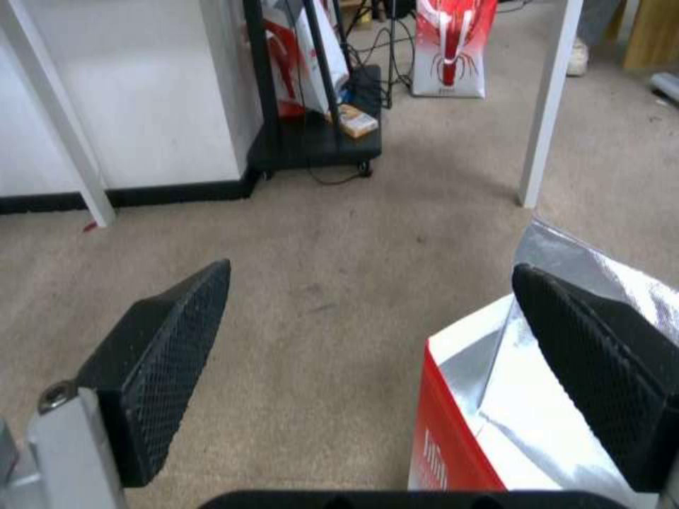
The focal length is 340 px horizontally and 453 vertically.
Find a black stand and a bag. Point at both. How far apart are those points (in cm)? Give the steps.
Black stand: at (286, 143), depth ≈ 107.3 cm
Bag: at (453, 27), depth ≈ 125.3 cm
Offset in the image plane ≈ 69.1 cm
Depth offset = 125.3 - 107.3 = 18.0 cm
Total distance = sqrt(offset in the image plane^2 + depth offset^2) = sqrt(69.1^2 + 18.0^2) = 71.4 cm
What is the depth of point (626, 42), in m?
1.630
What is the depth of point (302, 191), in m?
1.030
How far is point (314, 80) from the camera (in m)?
1.030
